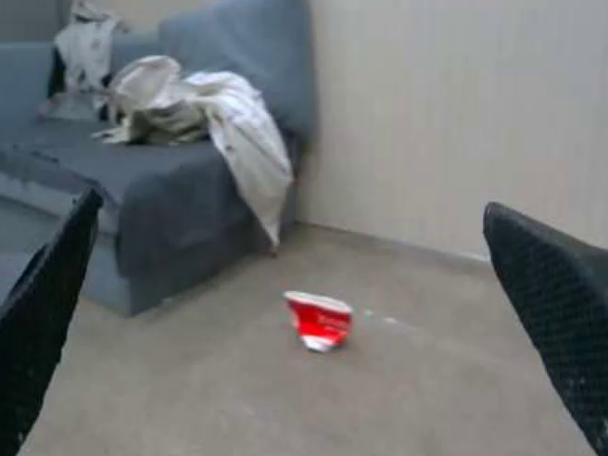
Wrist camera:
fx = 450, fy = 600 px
So how far away from us is the spot at 269,27 in this picture?
Options: 1.4 metres | 5.7 metres | 2.8 metres
Answer: 1.4 metres
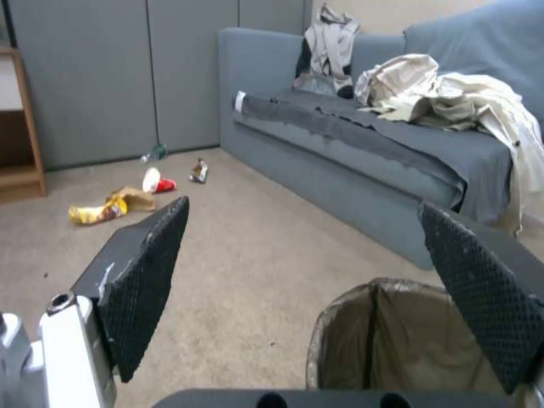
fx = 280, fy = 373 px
So how far away from us is the spot at 76,73 in this picture?
Options: 0.7 metres | 0.4 metres | 0.2 metres | 1.3 metres
Answer: 1.3 metres
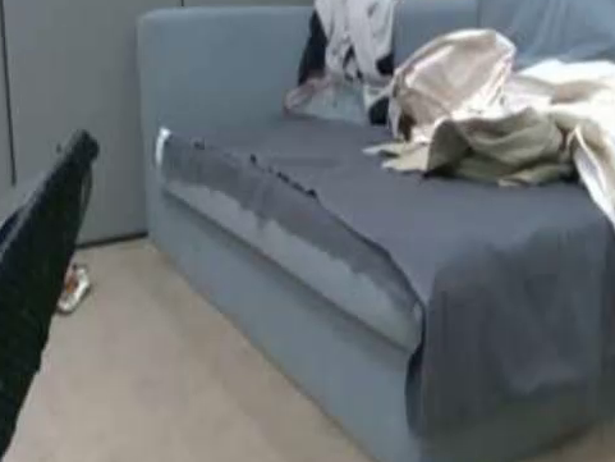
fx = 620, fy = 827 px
So how far away from us is the spot at 189,206 in this picture?
Options: 2.4 metres | 1.5 metres | 3.7 metres
Answer: 1.5 metres
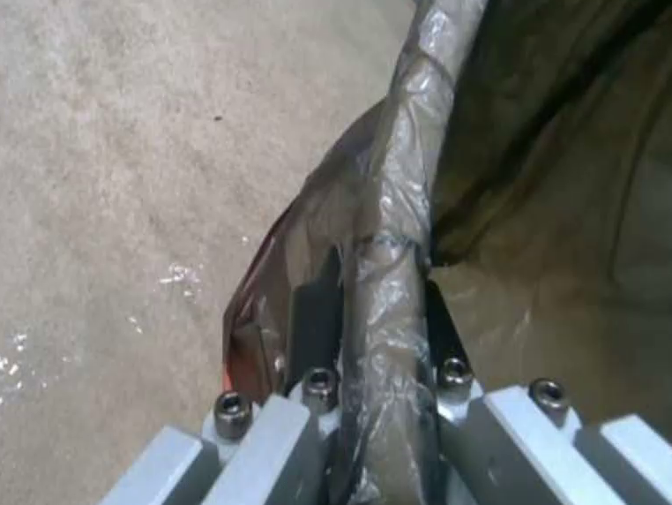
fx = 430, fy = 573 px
So how far away from us is the spot at 90,384 in this picture?
Options: 0.3 metres | 0.5 metres
Answer: 0.3 metres
